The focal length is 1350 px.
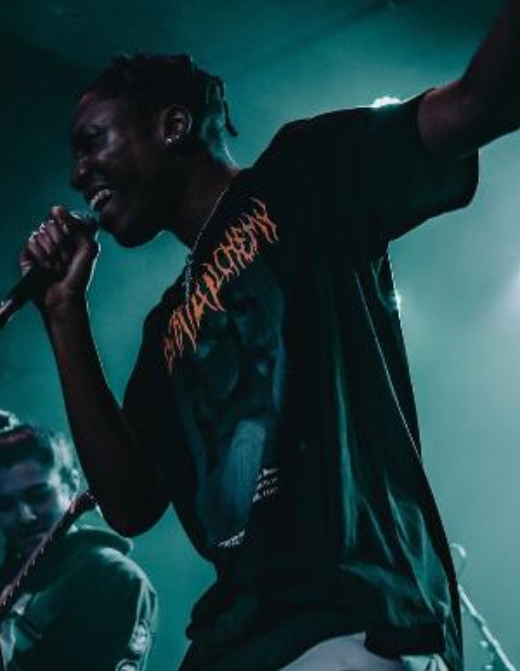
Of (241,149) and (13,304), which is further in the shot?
(241,149)

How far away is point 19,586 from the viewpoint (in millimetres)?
3980

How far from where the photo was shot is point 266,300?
6.51ft

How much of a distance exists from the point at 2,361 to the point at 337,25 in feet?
8.46

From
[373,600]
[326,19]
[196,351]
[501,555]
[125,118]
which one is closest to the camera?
[373,600]

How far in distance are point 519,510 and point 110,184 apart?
6938mm

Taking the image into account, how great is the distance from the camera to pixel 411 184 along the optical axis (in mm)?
1903

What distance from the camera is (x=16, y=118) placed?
7089mm

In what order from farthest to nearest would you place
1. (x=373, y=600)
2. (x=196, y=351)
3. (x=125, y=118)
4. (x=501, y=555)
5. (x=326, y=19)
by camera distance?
(x=501, y=555) > (x=326, y=19) > (x=125, y=118) > (x=196, y=351) > (x=373, y=600)

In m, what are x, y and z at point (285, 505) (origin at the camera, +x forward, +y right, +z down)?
(1.76, 0.03, 0.22)

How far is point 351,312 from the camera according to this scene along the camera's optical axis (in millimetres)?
1957

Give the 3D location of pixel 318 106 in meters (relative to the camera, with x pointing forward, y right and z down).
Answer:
(8.22, 0.35, -1.39)

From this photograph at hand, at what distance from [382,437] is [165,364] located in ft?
1.54

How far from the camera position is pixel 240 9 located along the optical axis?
7.27 m

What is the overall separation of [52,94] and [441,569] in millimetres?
5983

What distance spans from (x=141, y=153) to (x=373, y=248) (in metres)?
0.60

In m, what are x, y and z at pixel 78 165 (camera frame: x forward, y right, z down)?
(2.47, -0.33, -0.31)

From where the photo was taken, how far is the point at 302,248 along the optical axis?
6.54 ft

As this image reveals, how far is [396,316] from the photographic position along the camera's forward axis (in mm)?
2057

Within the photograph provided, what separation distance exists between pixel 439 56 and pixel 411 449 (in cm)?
613

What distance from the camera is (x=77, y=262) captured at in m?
2.27

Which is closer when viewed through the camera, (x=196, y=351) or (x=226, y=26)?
(x=196, y=351)
